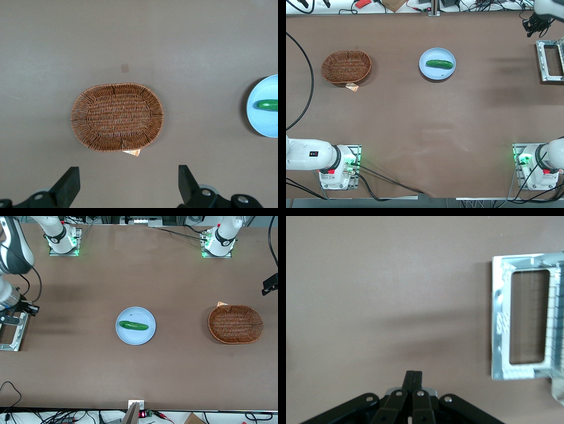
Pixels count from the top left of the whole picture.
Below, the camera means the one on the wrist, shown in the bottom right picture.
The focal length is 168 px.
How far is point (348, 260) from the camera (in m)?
0.38
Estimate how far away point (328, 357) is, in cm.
41.7
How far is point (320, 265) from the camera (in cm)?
38.3
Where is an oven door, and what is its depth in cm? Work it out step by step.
Location: (499, 320)
Endpoints: (527, 254), (527, 378)
Apparent size = 378 - 254 = 124 px
True size ≈ 29.0 cm
Depth = focal length · true size / apparent size = 168 · 29.0 / 124 = 39.3 cm
